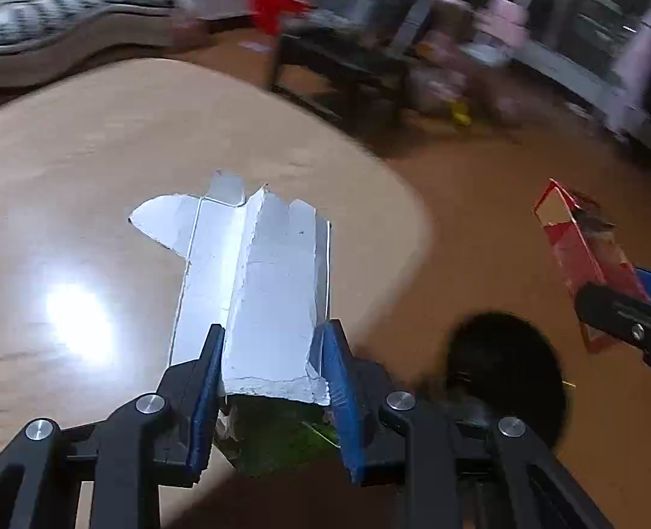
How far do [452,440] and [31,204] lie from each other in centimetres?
33.8

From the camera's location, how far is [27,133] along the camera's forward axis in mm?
304

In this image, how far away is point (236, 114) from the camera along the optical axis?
37.5cm

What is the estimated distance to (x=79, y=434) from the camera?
0.07 m

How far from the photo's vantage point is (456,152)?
1.31 m

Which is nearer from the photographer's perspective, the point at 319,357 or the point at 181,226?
the point at 319,357

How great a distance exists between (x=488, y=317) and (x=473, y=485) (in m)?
0.49

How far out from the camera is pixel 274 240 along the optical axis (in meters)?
0.13

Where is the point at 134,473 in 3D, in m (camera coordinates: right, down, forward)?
(-0.033, 0.039, 0.053)

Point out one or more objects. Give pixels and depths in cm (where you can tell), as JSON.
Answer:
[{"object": "round black bin", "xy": [506, 374], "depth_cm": 55.2}, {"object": "red pack", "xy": [585, 255]}, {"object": "dark side table", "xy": [341, 60], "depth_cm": 103.5}]

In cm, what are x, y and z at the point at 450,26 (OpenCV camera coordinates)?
(53.1, -91.7, 119.6)

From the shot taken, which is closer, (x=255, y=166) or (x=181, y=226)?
(x=181, y=226)

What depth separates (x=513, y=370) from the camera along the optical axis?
54.2 centimetres

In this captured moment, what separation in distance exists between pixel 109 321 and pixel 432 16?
5.002 ft

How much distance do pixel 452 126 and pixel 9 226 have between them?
5.152ft

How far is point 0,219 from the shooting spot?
22.5 centimetres

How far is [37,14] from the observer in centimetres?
58.5

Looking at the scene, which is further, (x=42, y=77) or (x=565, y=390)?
(x=42, y=77)
